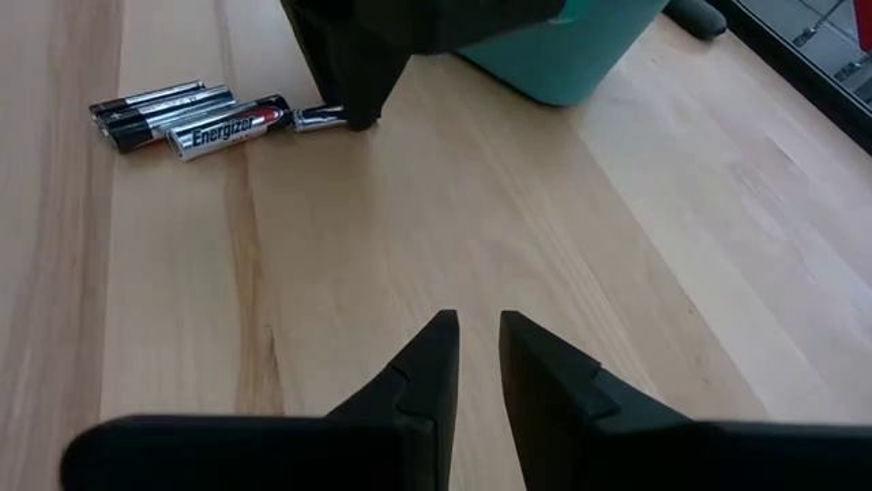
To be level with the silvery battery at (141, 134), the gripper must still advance 79 mm.
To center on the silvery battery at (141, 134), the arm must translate left.
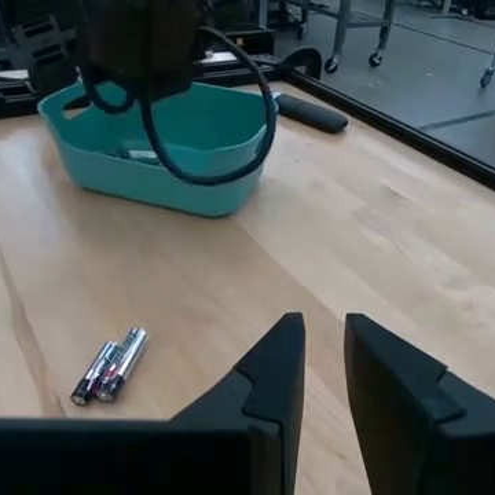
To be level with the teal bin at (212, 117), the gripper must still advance 416 mm.
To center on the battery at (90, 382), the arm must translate left.
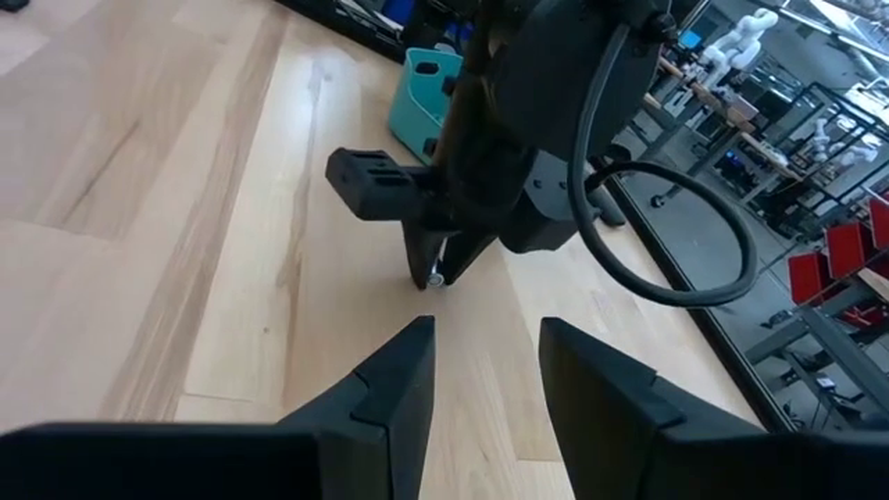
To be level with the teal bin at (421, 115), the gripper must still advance 375 mm.
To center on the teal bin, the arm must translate left.
